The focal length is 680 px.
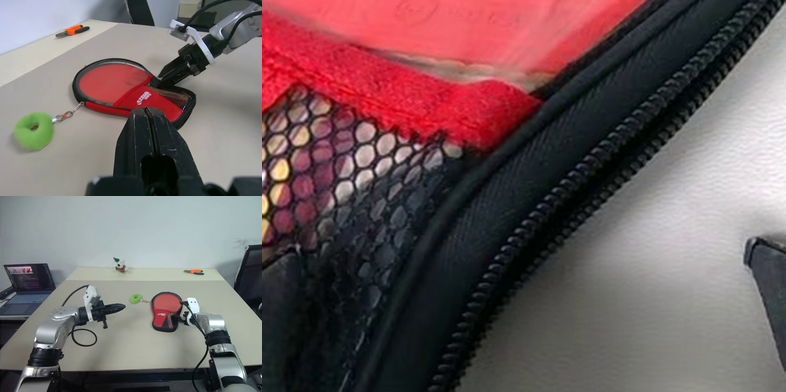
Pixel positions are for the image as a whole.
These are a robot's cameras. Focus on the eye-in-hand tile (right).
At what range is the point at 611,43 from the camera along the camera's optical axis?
9.8 cm

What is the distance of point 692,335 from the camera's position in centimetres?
10.7

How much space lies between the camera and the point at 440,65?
0.345 feet

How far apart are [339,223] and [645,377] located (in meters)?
0.05

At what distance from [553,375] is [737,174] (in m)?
0.04

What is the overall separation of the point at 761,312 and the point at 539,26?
0.06m

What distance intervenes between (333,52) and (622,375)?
6.8cm

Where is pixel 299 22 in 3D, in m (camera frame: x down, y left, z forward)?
(-0.030, 0.040, 0.115)

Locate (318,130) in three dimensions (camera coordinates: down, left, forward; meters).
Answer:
(-0.010, 0.032, 0.104)

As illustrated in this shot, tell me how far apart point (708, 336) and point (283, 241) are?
0.07m

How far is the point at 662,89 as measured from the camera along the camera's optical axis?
9.8 cm

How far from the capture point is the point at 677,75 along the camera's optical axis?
99mm

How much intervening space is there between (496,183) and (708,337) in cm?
4.3

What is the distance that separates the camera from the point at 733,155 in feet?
0.38

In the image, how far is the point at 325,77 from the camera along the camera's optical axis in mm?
103

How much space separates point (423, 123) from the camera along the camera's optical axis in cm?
9.3

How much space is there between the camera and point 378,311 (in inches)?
3.51

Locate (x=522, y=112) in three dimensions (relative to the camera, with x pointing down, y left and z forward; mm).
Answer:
(-11, 0, 92)
